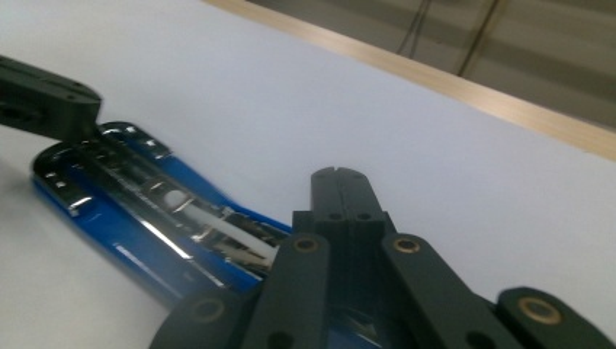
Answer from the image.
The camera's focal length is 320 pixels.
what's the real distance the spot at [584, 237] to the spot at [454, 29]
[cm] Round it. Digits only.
125

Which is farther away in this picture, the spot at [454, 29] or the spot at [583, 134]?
spot at [454, 29]

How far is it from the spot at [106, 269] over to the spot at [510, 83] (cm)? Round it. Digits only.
146

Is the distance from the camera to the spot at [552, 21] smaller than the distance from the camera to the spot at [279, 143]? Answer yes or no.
No.

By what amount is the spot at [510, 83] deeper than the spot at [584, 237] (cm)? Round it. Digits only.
105

